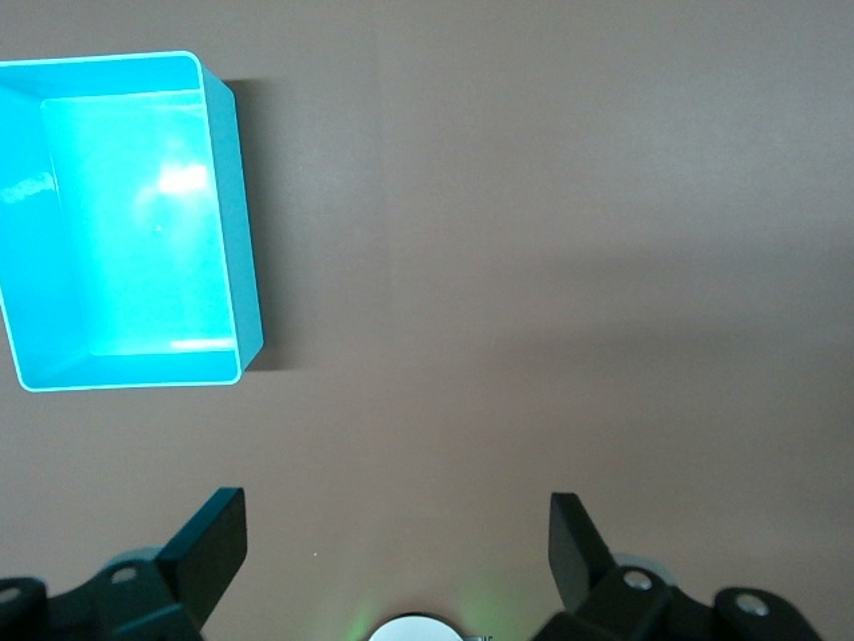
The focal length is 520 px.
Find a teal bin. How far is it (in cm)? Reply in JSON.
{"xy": [128, 290], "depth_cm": 61.8}
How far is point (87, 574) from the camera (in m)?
0.708
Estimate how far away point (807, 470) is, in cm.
65.3
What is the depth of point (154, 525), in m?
0.688
